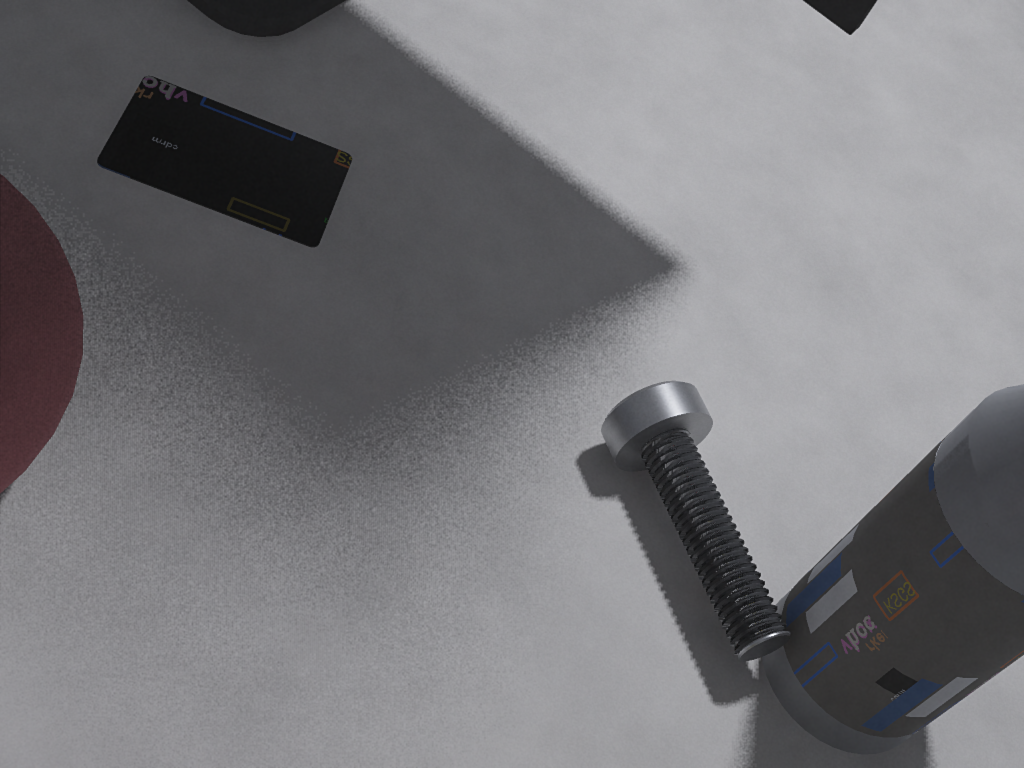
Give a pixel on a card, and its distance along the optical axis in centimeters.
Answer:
[227, 161], 55.4 centimeters

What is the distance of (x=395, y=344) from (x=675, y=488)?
0.114m

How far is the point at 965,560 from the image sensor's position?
413 mm

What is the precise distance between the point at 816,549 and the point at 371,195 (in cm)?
21.7

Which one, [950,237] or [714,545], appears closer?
[714,545]

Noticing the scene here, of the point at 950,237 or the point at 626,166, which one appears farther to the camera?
the point at 950,237

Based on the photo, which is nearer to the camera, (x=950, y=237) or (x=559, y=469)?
(x=559, y=469)

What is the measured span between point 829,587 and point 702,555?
0.148 feet

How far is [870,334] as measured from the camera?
0.620 metres

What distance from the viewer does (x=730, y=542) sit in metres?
0.494

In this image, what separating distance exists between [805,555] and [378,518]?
0.532 ft

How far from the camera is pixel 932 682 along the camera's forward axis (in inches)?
17.74

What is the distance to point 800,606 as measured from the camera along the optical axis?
1.592 ft

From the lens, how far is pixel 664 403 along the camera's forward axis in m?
0.507

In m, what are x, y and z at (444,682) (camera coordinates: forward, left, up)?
(0.458, 0.021, -0.094)

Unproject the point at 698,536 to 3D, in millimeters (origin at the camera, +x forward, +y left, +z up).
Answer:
(494, -63, -52)

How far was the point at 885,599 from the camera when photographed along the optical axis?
0.442 metres

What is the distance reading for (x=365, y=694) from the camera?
44.7cm
